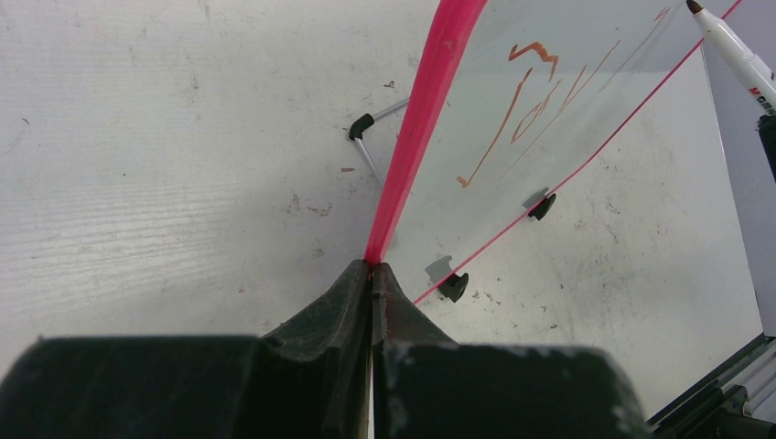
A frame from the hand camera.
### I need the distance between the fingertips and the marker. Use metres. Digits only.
0.18

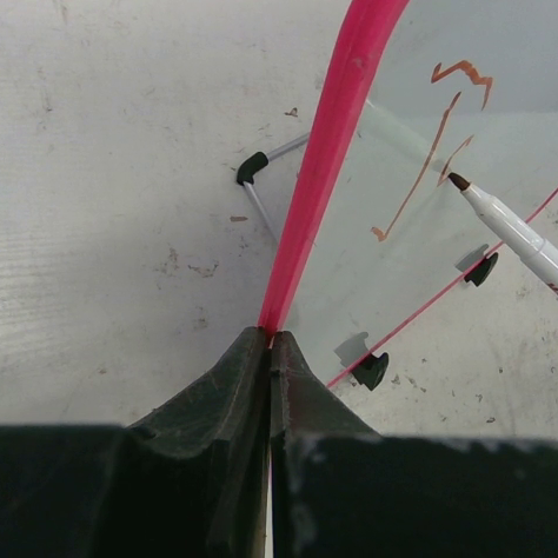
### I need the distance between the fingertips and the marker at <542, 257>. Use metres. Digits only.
0.09

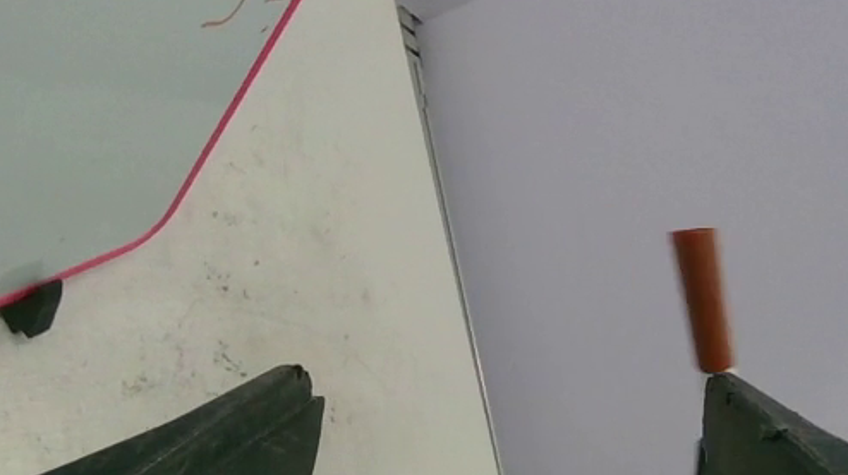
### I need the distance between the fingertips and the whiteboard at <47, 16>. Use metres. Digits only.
0.20

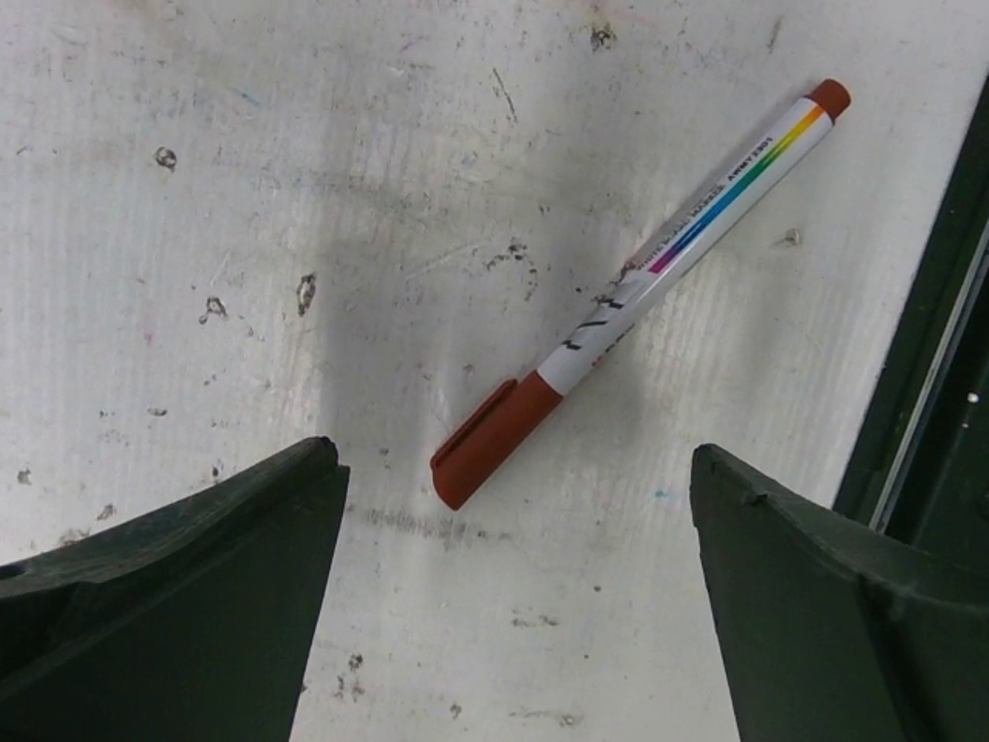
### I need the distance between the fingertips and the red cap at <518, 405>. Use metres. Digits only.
0.03

